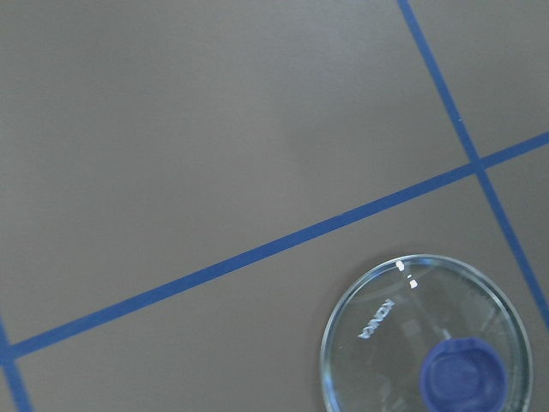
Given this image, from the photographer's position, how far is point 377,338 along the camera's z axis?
1.048ft

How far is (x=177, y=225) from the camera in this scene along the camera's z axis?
31.2 centimetres

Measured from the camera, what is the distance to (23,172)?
0.992ft

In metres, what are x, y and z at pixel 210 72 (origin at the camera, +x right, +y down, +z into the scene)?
(-0.053, -0.112, 0.331)

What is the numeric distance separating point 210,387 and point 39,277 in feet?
0.497

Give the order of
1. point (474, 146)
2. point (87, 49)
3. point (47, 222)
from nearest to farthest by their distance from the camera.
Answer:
point (47, 222) → point (87, 49) → point (474, 146)

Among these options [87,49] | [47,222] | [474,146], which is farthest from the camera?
[474,146]

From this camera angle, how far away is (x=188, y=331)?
11.91 inches

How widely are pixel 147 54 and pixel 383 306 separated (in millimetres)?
282

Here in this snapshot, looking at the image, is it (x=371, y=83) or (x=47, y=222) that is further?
(x=371, y=83)

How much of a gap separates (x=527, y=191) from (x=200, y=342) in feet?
1.011

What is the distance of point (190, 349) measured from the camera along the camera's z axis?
11.86 inches

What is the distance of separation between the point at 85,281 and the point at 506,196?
0.356 metres

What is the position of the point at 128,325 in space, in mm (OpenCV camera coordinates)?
(-109, 88, 298)

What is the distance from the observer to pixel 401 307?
0.325 m

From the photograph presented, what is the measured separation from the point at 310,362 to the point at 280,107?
0.208 m

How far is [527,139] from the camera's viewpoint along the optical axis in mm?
360

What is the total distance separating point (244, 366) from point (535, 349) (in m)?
0.246

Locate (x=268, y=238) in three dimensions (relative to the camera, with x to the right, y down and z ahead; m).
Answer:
(-0.004, 0.024, 0.319)

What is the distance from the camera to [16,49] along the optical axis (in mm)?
313

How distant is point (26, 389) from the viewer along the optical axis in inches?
11.17

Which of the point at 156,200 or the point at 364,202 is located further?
the point at 364,202

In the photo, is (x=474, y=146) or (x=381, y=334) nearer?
(x=381, y=334)
